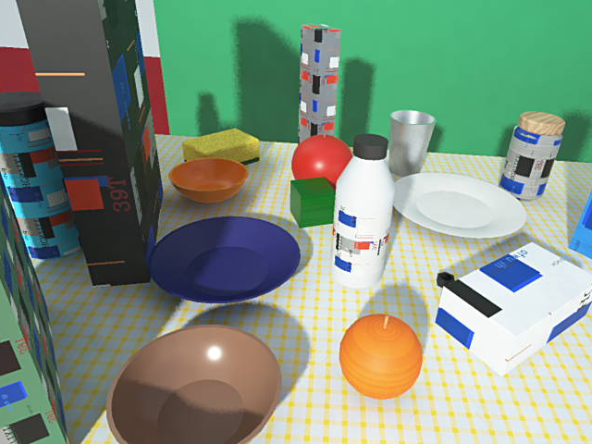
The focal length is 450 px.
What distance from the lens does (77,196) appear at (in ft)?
1.259

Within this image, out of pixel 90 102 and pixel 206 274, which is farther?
pixel 206 274

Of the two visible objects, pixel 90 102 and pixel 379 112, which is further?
pixel 379 112

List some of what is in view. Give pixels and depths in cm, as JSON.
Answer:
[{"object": "box", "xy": [515, 305], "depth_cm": 35.5}, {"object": "bowl", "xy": [208, 178], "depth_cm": 61.7}, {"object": "bottle", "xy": [363, 215], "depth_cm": 39.5}]

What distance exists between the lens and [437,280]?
17.54 inches

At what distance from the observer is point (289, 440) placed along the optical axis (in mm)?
302

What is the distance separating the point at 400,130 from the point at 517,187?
0.176 m

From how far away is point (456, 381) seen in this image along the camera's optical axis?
34.3 centimetres

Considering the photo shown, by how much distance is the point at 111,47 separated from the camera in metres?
0.346

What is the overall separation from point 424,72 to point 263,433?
86.9cm

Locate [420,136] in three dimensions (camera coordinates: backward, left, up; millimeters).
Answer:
(-616, -173, 119)

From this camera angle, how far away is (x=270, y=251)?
0.474 m

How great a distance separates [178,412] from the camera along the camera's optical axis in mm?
316

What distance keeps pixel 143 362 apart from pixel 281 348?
0.347ft

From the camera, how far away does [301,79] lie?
0.641m

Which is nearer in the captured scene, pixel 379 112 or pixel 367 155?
pixel 367 155

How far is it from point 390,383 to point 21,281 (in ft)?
0.800

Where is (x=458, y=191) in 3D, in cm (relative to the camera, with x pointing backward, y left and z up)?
(-61.0, -22.5, 4.2)
